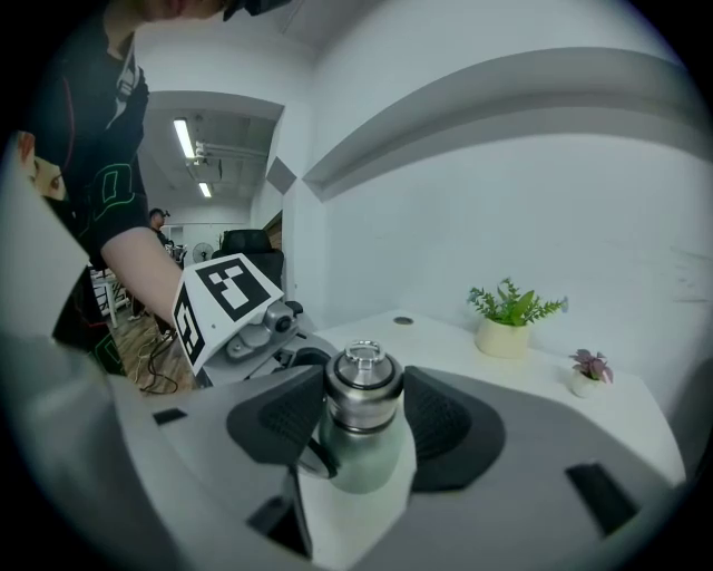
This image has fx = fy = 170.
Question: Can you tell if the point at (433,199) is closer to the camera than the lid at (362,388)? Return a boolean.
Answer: False

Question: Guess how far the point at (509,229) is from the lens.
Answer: Roughly 34.9 cm from the viewpoint.

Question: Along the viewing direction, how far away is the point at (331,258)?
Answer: That's 106.8 cm.

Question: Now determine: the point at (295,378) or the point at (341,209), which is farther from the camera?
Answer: It would be the point at (341,209).

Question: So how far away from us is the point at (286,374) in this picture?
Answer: Maybe 8.8 cm.

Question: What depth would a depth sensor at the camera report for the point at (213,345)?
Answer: Around 8.1 cm.

